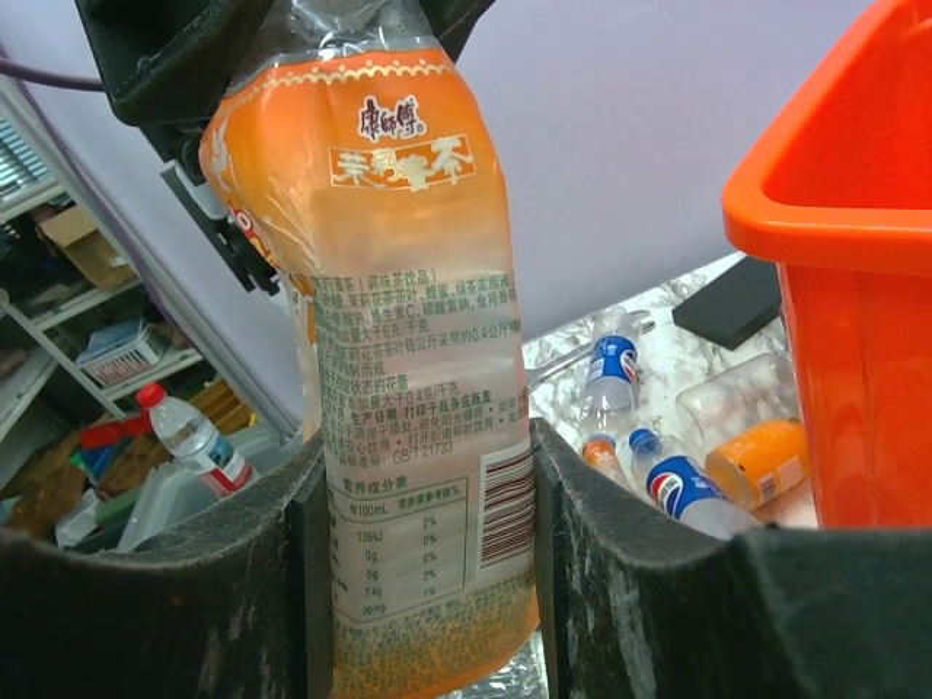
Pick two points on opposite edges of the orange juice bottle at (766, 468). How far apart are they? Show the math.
Real span ≈ 6.1 cm
Edges: (745, 432), (780, 493)
Span in pixels = √((780 − 745)² + (493 − 432)²) = 70 px
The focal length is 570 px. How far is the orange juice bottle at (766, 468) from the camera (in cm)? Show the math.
Depth = focal length × real span ÷ span in pixels = 570 × 6.1 ÷ 70 = 49.7 cm
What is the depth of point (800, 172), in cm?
29.2
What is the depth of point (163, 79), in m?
0.121
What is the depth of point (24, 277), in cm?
207.0
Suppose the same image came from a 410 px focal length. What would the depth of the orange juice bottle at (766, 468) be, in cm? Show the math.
Depth = focal length × real span ÷ span in pixels = 410 × 6.1 ÷ 70 = 35.7 cm
